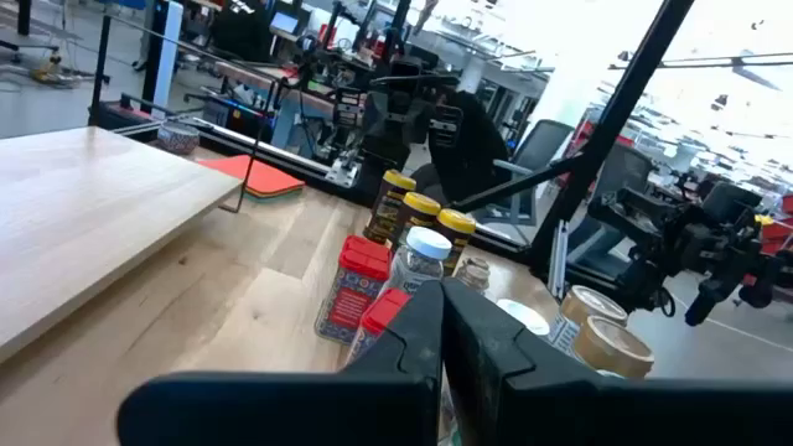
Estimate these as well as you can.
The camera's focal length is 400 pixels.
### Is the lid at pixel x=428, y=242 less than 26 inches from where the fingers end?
Yes

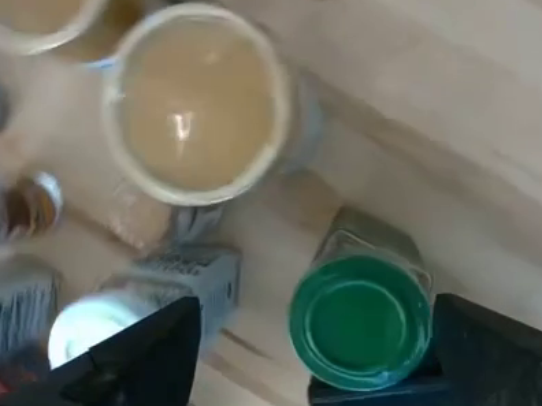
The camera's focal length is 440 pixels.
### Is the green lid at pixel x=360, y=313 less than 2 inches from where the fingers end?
Yes

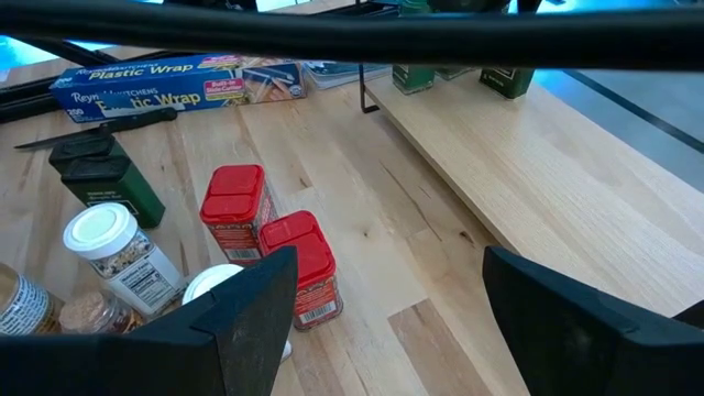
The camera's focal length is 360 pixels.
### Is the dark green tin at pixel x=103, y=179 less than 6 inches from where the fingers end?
No

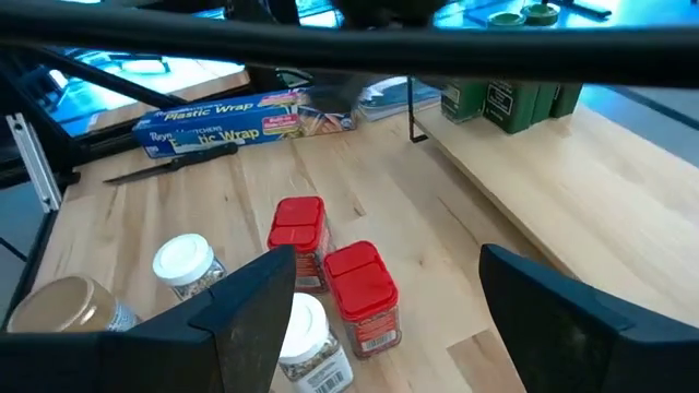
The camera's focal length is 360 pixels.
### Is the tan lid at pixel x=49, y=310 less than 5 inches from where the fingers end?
No

